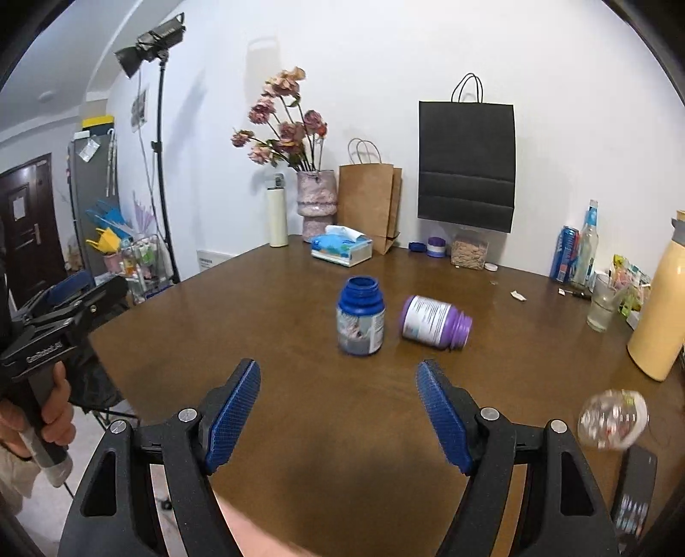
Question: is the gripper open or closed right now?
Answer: it's open

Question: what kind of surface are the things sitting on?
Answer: they're on a brown table set against a white wall.

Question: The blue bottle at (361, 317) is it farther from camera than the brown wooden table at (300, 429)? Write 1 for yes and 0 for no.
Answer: 1

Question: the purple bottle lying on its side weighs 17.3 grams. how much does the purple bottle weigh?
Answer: 17.3 grams

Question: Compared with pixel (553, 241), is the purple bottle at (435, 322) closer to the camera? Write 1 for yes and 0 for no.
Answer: 1

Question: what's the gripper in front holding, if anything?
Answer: nothing

